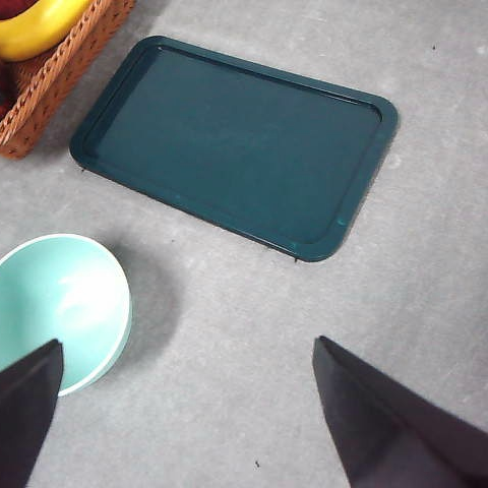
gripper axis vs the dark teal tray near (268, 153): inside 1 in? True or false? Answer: false
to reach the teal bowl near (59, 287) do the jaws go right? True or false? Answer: false
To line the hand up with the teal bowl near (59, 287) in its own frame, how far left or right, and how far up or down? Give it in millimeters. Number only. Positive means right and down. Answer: (-109, 104)
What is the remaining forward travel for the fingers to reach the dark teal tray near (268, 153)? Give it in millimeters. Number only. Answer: 298
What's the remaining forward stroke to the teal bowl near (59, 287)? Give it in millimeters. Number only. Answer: 245
